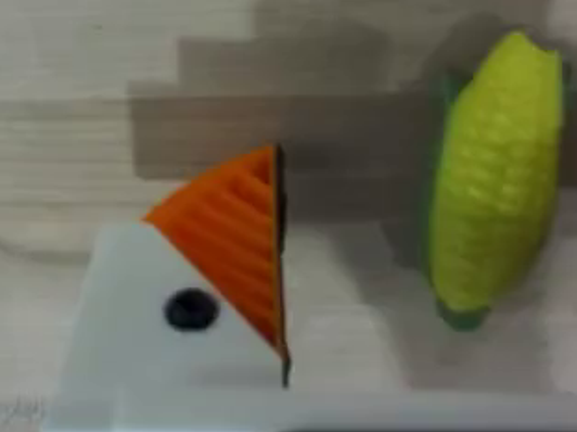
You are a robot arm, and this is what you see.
Wider than 2 cm? I mean the yellow-green toy vegetable.
Yep.
